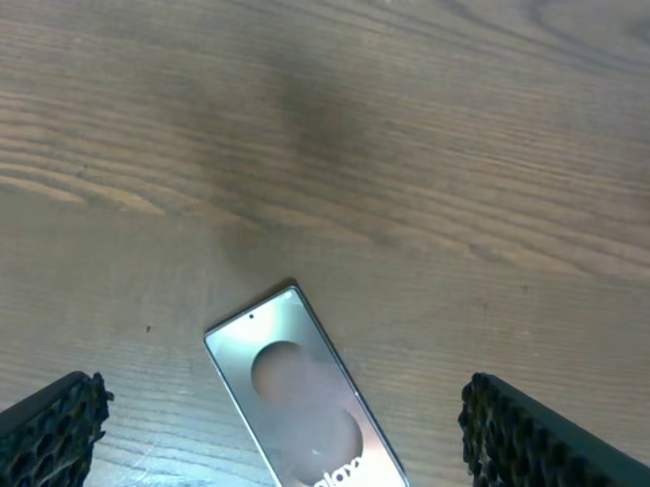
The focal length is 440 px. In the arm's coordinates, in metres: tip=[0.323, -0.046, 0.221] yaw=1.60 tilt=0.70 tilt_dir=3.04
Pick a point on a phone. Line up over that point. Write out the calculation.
Phone: at (316, 432)
Going straight down, the gripper lands at: (246, 365)
Error right in the image ≈ 0.051 m
Error up in the image ≈ -0.046 m
Image right, in the arm's axes = (cos(yaw), sin(yaw)) = (cos(1.60), sin(1.60)) = (-0.029, 1.000)
Image up, in the arm's axes = (-sin(yaw), cos(yaw)) = (-1.000, -0.029)
Move = error right × image right + error up × image up = 0.051 × (-0.029, 1.000) + (-0.046) × (-1.000, -0.029) = (0.045, 0.052) m
Target = tip + move = (0.323, -0.046) + (0.045, 0.052) = (0.368, 0.006) m
Length of the move = √(0.045² + 0.052²) = 0.069 m
Lined up before the move (within 0.02 m)? 0.069 ≥ 0.02, so no
